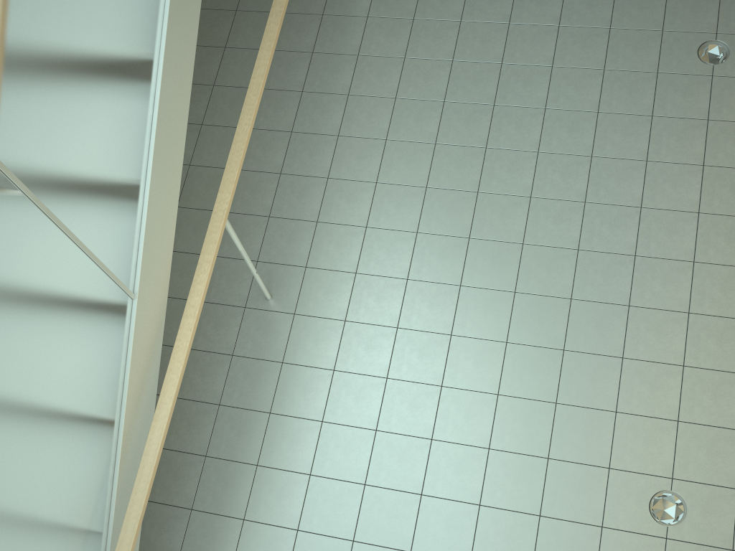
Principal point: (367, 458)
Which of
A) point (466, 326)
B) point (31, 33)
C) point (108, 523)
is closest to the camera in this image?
point (31, 33)

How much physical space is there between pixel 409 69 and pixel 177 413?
2750 mm

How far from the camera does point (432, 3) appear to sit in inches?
164

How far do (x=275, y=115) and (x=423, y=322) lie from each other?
184 centimetres

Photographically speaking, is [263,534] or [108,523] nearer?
[108,523]

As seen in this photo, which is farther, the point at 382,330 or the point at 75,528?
the point at 382,330

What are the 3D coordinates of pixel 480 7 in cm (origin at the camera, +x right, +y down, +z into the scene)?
(76, -304, 411)

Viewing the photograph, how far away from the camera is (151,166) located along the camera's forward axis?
2.53 m

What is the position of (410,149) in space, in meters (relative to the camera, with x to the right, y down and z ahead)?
(0.27, -1.98, 3.92)

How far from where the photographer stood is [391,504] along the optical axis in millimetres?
3393

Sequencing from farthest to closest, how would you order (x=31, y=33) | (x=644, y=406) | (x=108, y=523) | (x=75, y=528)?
1. (x=644, y=406)
2. (x=108, y=523)
3. (x=75, y=528)
4. (x=31, y=33)

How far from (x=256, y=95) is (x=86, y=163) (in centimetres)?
131

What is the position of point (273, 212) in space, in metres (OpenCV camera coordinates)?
(-0.61, -1.59, 3.94)

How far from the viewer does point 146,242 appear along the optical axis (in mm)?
2584

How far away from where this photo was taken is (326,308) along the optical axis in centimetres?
373

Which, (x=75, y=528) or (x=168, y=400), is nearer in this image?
(x=75, y=528)

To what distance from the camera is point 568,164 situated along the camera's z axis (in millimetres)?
3752

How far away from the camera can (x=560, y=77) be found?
391 cm

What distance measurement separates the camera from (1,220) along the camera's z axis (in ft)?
6.08

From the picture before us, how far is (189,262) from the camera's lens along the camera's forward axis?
3928 millimetres

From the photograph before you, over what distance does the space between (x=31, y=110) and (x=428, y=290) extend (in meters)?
2.27

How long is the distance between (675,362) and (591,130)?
1593 millimetres

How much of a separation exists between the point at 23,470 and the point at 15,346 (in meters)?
0.43
